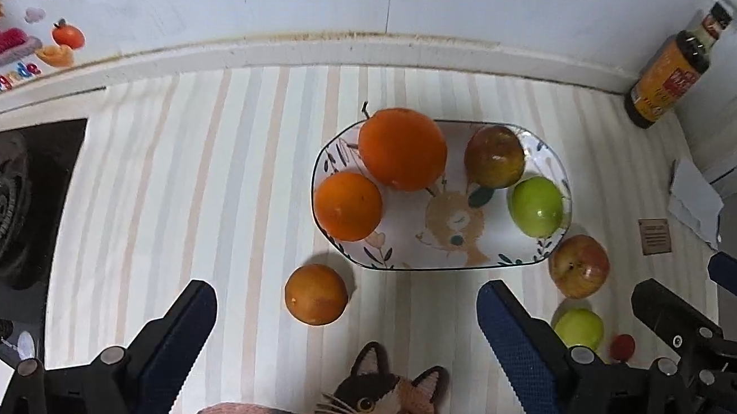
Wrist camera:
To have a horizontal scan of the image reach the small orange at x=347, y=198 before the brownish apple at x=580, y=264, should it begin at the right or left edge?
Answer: left
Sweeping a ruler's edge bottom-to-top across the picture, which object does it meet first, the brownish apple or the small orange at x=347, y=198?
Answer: the brownish apple
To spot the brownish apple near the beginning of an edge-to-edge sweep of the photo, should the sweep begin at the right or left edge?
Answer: right
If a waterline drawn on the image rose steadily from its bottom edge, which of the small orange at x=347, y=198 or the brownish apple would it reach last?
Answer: the small orange
